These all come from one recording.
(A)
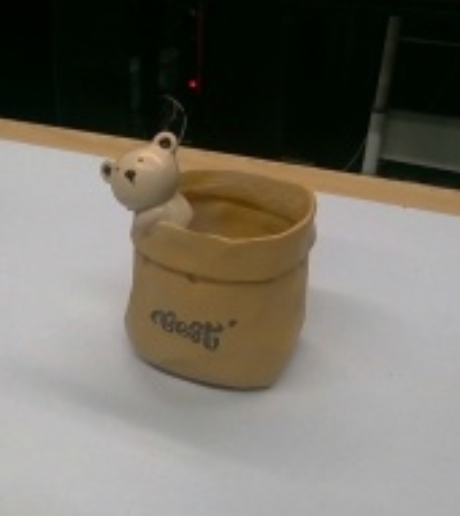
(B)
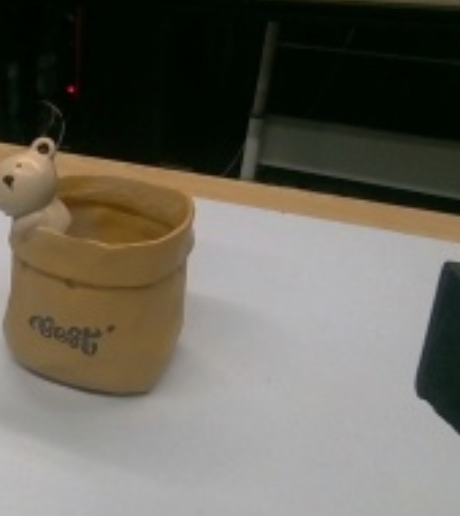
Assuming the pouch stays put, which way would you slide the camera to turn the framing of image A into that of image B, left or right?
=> right
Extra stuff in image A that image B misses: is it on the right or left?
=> left
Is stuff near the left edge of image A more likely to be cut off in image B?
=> yes
